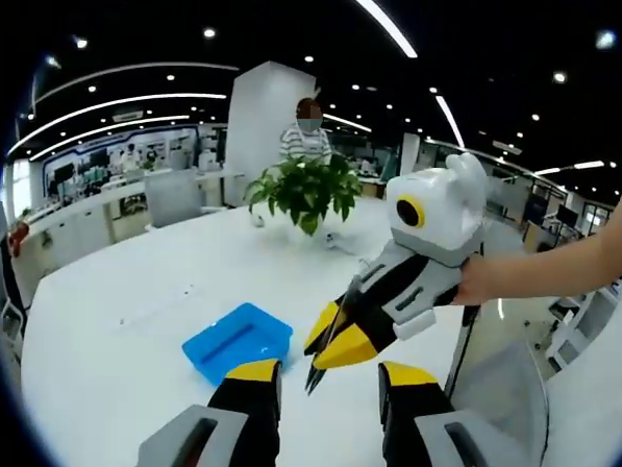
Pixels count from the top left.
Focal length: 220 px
| pixel column 248, row 141 distance to camera | 9.9 feet. |
| farther from lens, pixel column 284, row 402 or pixel column 422, row 361 | Pixel column 422, row 361. |
| depth diff pixel column 371, row 140 - pixel column 315, row 180 | 13.9 feet. |
| Distance (pixel column 248, row 141, pixel column 315, row 180) | 9.4 feet. |
| nearer to lens (pixel column 390, row 171 / pixel column 439, row 154) | Pixel column 390, row 171. |
| 3D dist pixel column 439, row 154 to pixel column 422, row 361 | 18.3 feet. |
